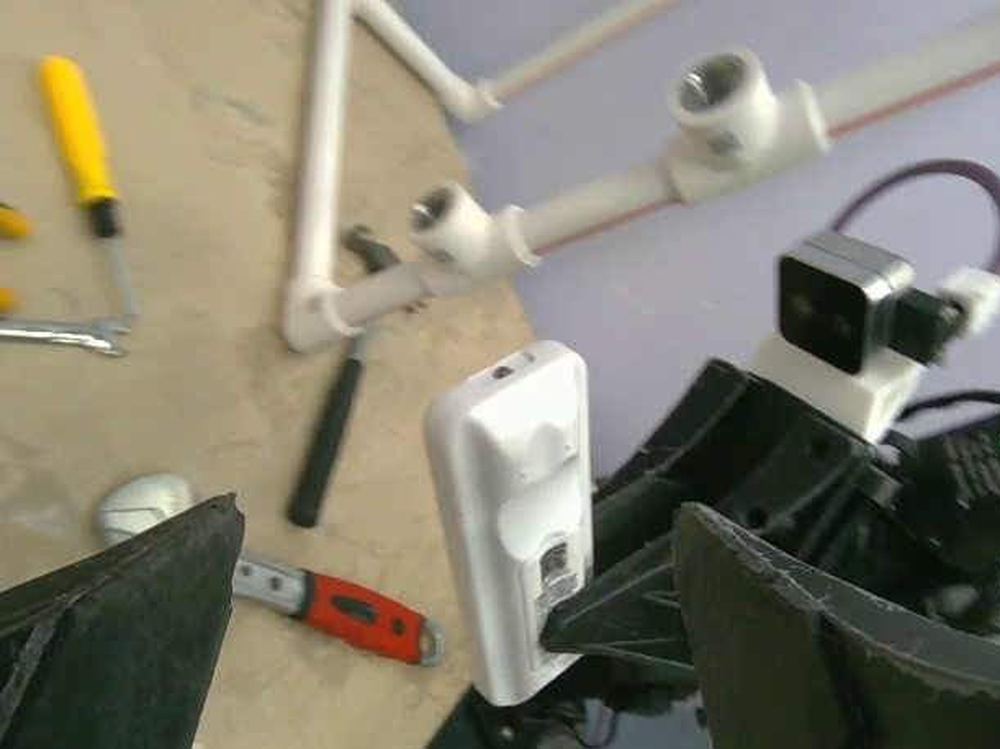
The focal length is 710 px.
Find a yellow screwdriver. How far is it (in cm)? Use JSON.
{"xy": [63, 77], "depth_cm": 36.3}
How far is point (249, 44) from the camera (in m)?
0.516
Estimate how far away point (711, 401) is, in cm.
27.2
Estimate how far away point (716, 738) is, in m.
0.113
